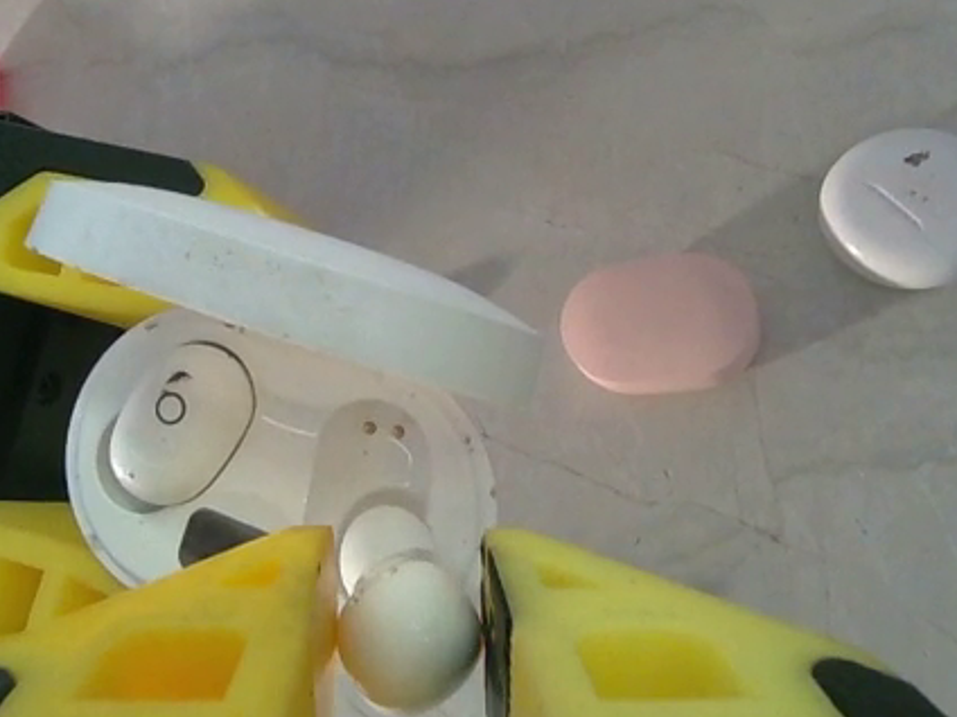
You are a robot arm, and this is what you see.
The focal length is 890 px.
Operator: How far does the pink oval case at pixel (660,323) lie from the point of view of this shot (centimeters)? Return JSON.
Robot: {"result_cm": 27.0}
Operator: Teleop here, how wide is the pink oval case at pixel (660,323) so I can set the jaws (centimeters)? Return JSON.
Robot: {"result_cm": 4.2}
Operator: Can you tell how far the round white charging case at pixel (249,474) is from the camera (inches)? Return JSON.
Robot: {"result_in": 4.4}
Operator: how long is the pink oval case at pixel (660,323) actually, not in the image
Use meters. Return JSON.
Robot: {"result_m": 0.060}
